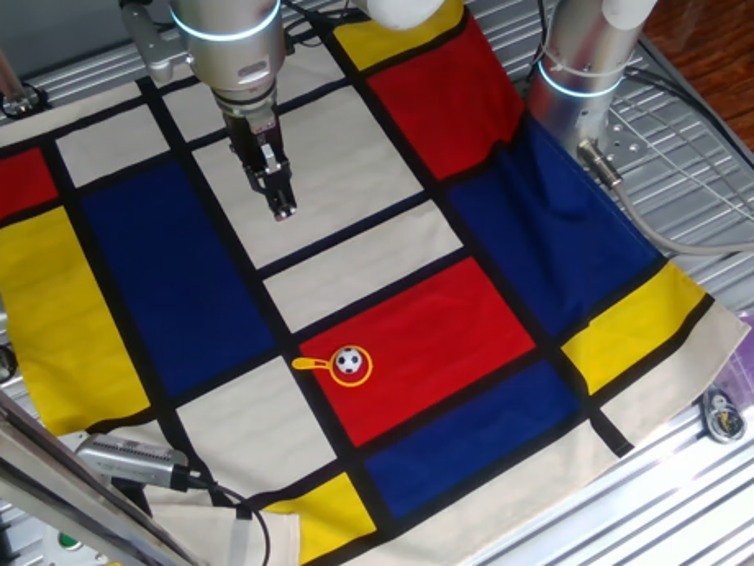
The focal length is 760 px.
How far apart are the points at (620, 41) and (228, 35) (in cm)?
55.7
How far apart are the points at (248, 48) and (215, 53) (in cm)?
3.1
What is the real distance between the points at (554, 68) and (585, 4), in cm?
12.2
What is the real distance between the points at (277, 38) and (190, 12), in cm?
9.5
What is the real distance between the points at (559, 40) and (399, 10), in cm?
46.4
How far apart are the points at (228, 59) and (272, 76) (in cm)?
5.8
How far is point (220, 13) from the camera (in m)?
0.653
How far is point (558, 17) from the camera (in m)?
1.018
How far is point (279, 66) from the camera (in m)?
0.754
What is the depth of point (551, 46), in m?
1.052
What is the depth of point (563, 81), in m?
1.072
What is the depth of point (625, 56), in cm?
103.3
